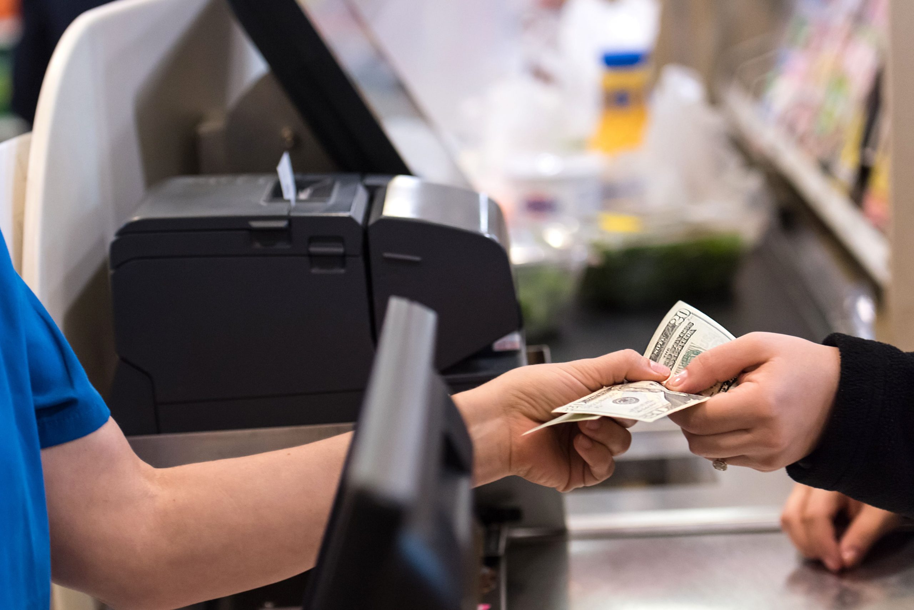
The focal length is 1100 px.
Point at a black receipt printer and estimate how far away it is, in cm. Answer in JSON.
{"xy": [296, 295], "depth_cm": 77.4}
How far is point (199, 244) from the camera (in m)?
0.77
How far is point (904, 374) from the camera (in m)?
0.67
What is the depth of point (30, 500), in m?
0.61
